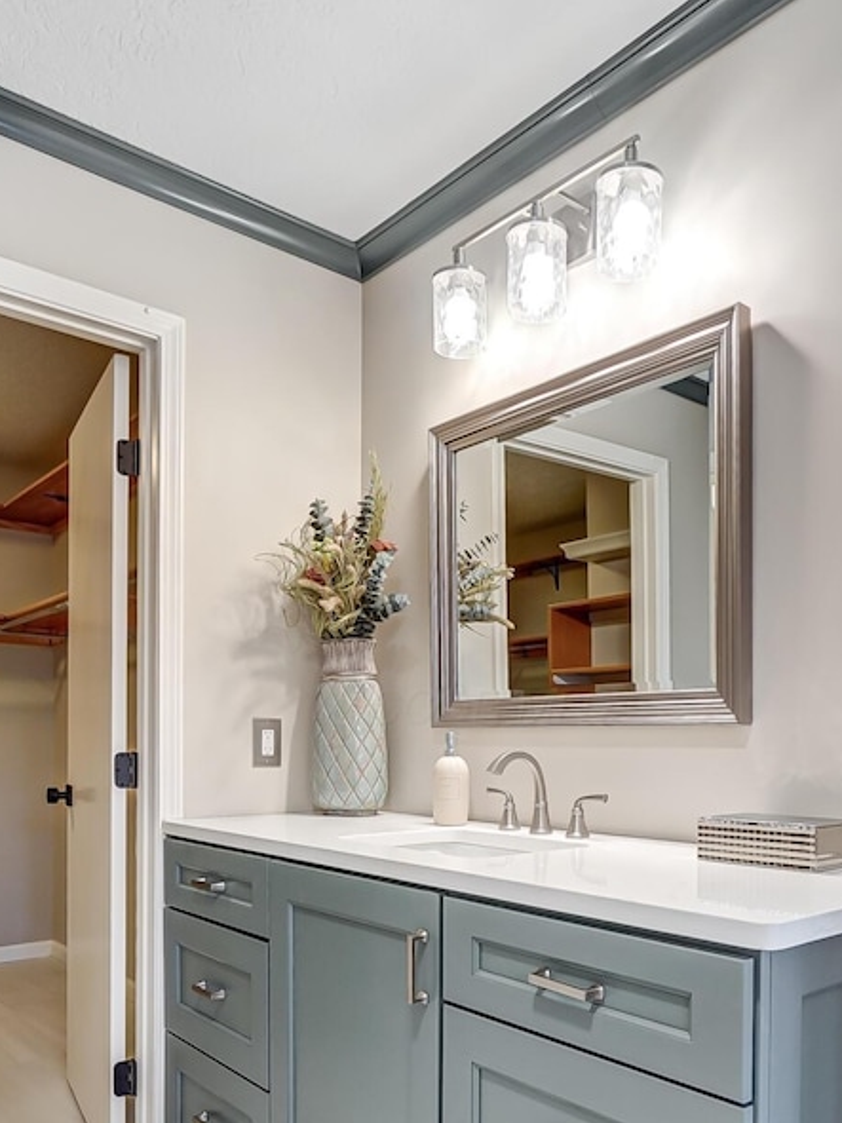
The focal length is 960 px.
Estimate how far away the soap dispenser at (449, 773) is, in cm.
224.8
